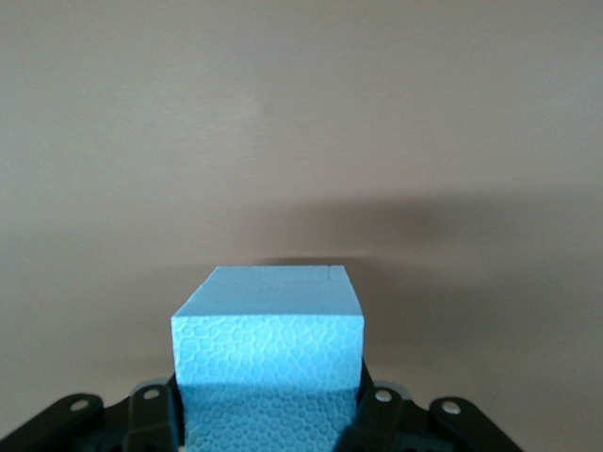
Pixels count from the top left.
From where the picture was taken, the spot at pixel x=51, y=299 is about 0.230 m away.
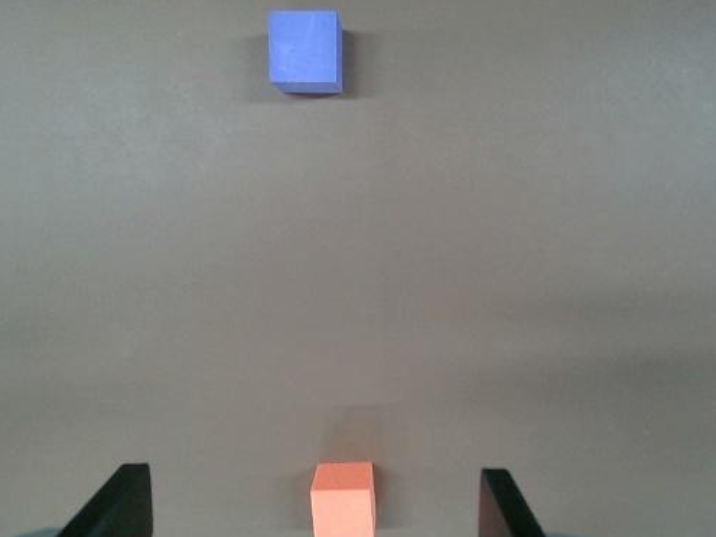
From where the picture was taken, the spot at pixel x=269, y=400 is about 0.603 m away.
